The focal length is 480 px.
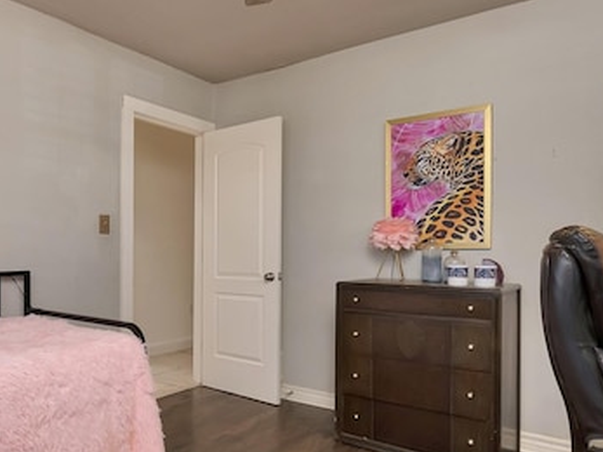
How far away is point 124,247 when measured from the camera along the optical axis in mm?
3110

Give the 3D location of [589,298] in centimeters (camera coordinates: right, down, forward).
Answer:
(67, 18, 125)

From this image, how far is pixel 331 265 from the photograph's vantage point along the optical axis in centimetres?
341

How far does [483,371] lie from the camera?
242cm

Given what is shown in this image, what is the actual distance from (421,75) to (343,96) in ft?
1.70

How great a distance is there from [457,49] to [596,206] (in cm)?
116

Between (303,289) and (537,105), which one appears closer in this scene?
(537,105)

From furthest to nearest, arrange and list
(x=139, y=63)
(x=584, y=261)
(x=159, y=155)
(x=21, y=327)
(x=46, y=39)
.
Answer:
(x=159, y=155)
(x=139, y=63)
(x=46, y=39)
(x=21, y=327)
(x=584, y=261)

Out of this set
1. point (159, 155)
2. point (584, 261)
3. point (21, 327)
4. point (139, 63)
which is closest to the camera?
point (584, 261)

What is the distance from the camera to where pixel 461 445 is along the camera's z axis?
8.00ft

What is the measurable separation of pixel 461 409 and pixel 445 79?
188cm

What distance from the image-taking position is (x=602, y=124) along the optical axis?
2709 millimetres

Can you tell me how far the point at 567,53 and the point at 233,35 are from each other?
1841 mm

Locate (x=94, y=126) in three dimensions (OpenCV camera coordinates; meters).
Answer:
(-1.32, -0.63, 2.96)

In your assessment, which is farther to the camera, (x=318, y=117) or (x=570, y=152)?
(x=318, y=117)

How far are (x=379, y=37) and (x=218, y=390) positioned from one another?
8.89 feet

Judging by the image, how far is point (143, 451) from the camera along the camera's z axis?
6.08ft

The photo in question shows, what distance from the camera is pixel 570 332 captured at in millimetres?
1235

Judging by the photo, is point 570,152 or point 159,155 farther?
point 159,155

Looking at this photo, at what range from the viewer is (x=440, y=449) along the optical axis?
8.16ft

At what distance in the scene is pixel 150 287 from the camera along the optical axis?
15.4 feet

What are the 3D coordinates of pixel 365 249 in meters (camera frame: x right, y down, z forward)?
(0.40, 0.16, 3.28)

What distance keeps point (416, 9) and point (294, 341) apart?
2.24m
